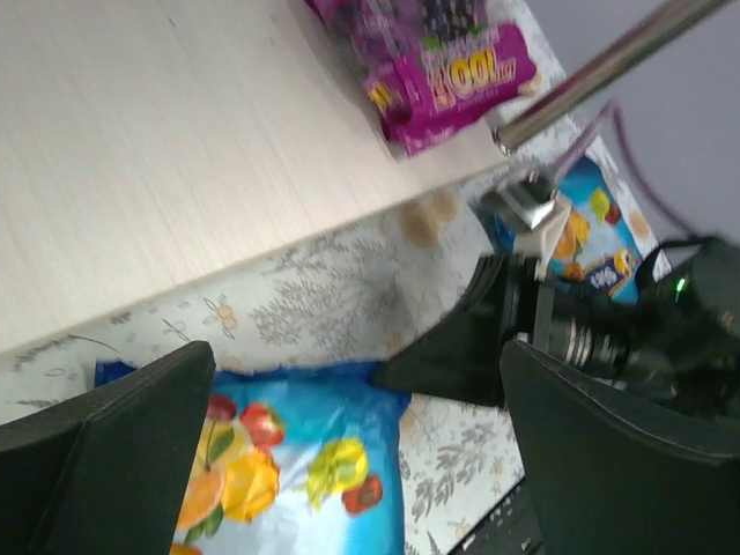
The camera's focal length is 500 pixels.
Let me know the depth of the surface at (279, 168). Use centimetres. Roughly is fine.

32 centimetres from the camera.

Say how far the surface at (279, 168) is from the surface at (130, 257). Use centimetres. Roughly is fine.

Estimated: 11 centimetres.

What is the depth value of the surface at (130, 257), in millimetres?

254 millimetres, roughly.

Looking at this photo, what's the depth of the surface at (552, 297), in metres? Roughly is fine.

I'd estimate 0.30 metres.

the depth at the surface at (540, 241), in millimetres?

The camera is 316 millimetres from the surface at (540, 241).

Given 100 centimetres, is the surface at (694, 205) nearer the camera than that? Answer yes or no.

yes

